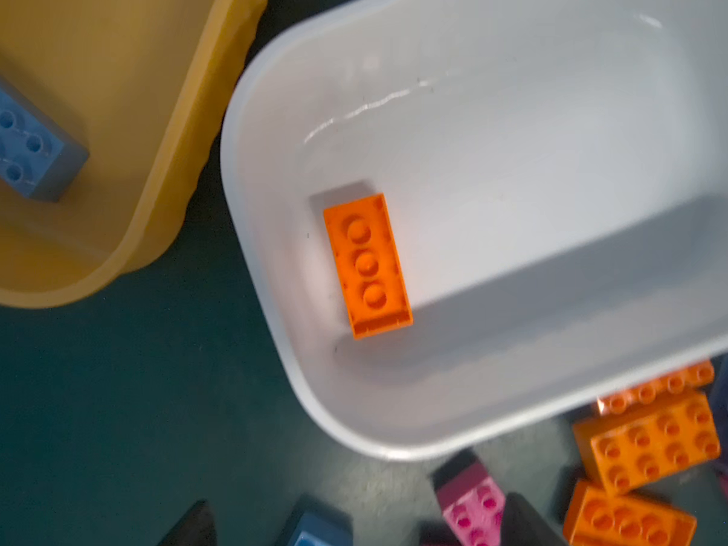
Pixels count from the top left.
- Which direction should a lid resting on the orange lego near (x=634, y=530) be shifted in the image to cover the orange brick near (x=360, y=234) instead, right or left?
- Left.
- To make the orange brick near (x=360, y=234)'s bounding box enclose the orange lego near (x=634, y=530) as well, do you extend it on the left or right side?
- Right.
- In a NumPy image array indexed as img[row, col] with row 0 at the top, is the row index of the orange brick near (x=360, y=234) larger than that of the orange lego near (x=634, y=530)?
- No.
